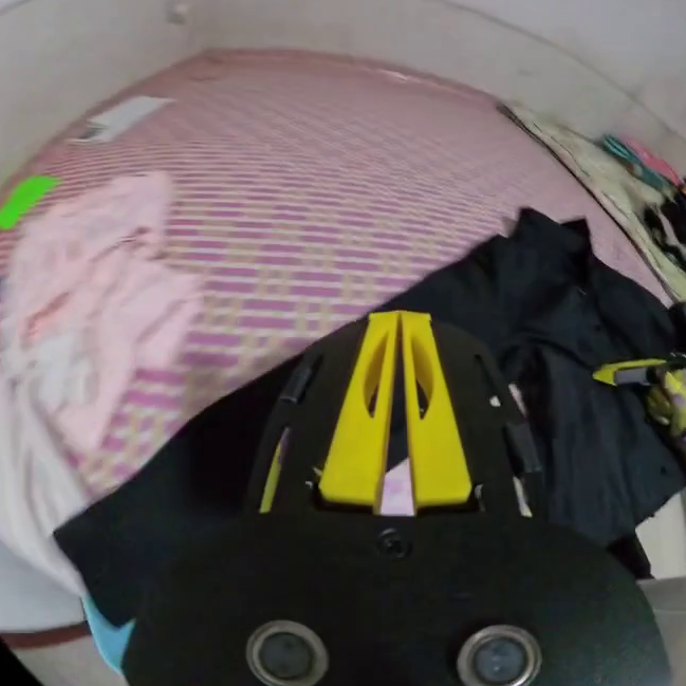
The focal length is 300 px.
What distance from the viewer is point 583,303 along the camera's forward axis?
0.361 m

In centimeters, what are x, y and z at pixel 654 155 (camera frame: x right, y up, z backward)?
(185.3, 114.3, -89.3)

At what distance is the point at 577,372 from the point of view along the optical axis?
30.0 cm

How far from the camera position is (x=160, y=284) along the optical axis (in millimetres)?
282

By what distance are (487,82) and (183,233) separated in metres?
1.546

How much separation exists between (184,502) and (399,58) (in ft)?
5.304

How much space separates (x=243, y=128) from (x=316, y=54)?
2.792 ft

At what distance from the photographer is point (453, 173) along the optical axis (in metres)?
0.557

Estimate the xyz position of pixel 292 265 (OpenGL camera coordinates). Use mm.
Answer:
(-65, 94, -367)

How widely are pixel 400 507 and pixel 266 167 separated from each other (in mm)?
548

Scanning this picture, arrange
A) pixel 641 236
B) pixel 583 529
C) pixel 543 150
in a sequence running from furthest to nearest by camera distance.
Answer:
pixel 543 150 > pixel 641 236 > pixel 583 529

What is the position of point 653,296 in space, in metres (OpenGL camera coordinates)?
(0.642, 0.084, -0.391)

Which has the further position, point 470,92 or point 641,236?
point 470,92

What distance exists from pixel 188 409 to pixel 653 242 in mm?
1152

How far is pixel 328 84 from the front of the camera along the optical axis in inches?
31.67

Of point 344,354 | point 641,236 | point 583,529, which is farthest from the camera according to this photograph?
point 641,236

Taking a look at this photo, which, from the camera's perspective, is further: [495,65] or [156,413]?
[495,65]

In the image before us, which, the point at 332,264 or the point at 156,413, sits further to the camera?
the point at 332,264

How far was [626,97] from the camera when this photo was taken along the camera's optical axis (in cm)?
77.3

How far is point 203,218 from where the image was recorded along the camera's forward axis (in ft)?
1.304

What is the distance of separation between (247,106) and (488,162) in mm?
677

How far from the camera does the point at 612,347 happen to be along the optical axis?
0.330m

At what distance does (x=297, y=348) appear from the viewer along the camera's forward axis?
1.019ft
